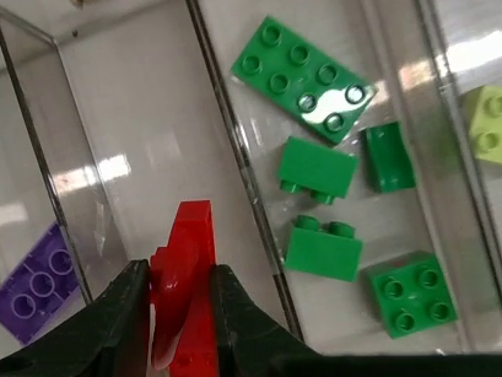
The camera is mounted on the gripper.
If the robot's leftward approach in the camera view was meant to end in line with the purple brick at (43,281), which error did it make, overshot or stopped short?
stopped short
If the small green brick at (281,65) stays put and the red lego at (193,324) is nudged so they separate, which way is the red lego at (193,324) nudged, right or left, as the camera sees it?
left
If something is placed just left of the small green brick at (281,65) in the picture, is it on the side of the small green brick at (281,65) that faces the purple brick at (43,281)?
yes
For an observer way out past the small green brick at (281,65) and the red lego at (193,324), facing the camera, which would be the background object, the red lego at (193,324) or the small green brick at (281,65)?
the red lego
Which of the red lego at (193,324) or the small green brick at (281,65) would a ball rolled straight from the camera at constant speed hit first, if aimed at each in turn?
the red lego
